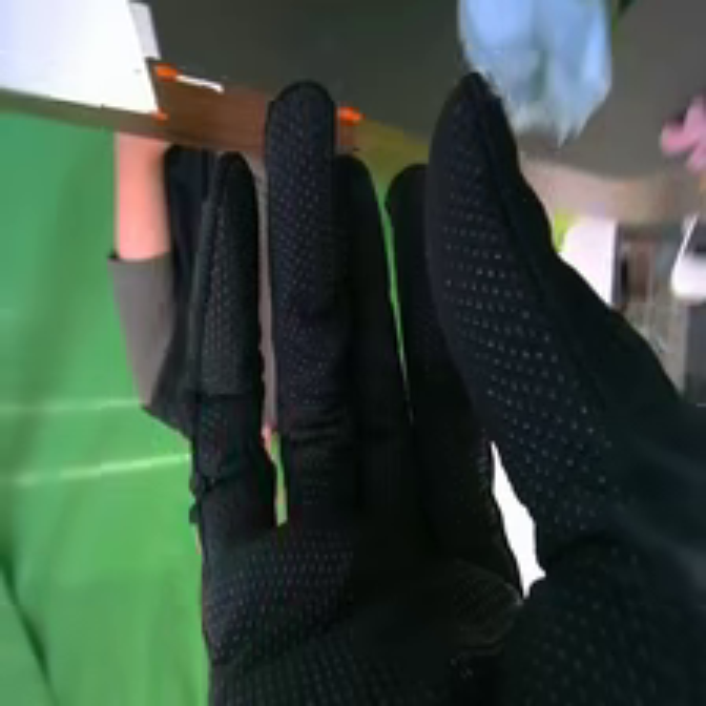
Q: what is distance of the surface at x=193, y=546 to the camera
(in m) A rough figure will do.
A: That's 1.23 metres.
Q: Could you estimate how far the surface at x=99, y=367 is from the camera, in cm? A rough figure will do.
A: 109 centimetres.
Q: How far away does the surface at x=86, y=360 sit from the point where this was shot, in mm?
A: 1072 millimetres from the camera.
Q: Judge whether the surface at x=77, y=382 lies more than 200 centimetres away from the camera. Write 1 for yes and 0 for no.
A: 0
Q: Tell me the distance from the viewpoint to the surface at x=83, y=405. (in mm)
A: Somewhere near 1077 millimetres.
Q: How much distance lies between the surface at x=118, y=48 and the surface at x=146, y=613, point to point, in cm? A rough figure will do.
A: approx 131 centimetres
